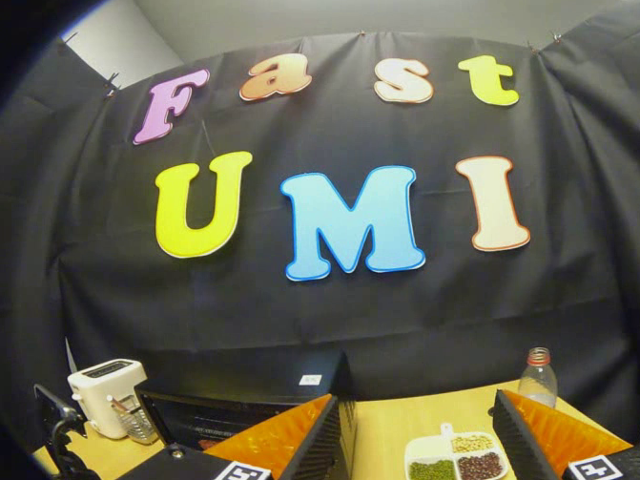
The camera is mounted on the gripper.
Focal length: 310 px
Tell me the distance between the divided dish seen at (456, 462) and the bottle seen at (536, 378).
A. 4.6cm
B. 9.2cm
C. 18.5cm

C

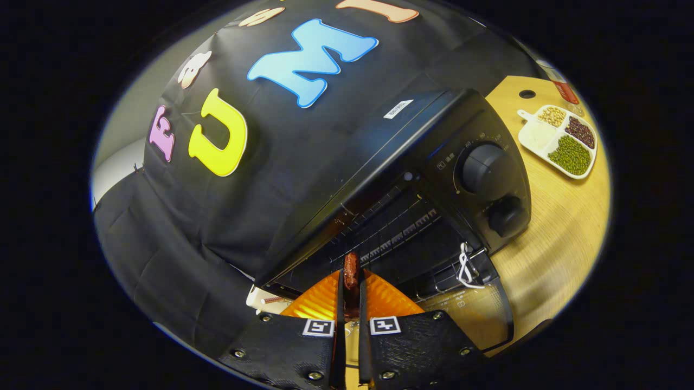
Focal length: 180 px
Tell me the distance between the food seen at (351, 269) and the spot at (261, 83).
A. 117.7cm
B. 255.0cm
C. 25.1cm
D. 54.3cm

D

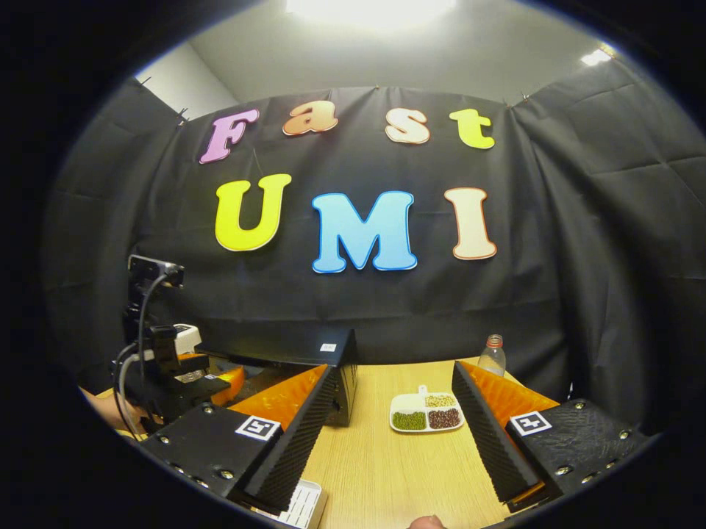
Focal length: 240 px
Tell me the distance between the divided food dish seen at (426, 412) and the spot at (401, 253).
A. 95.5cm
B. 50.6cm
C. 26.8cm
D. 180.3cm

B

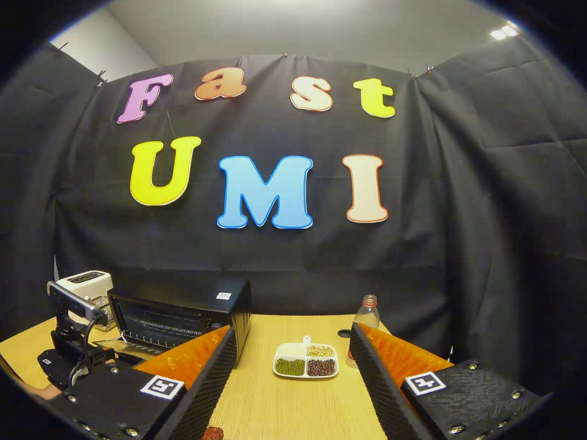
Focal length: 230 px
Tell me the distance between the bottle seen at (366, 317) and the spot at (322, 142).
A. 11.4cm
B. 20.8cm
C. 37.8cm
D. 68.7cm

D

